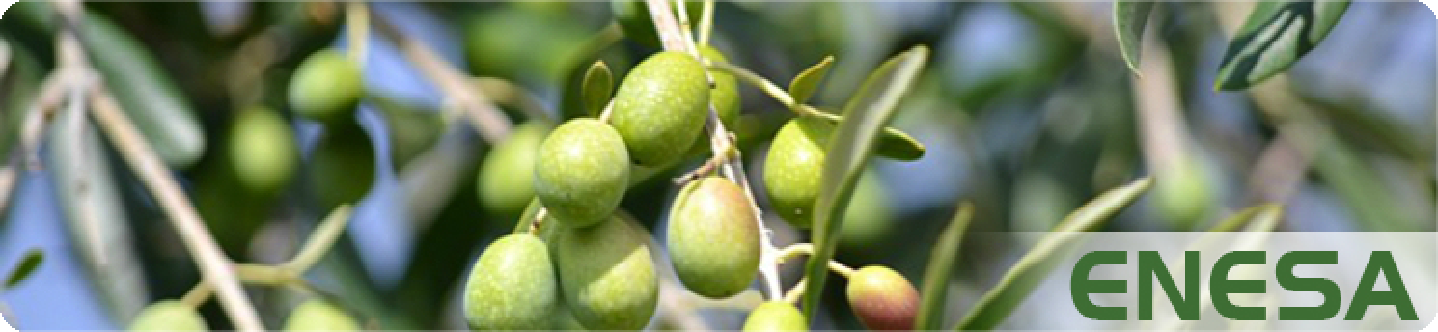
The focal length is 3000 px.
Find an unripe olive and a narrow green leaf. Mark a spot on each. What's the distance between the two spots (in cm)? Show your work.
Unripe olive: pixel (713, 238), depth ~ 54.2 cm
Narrow green leaf: pixel (856, 157), depth ~ 50.2 cm
Gap in the image plane ~ 2.8 cm
Depth gap = 54.2 - 50.2 = 4.0 cm
Total distance = sqrt(gap in the image plane**2 + depth gap**2) = sqrt(2.8**2 + 4.0**2) = 4.9 cm
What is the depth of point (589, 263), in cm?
56.1
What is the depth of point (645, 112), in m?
0.55
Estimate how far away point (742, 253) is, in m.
0.54
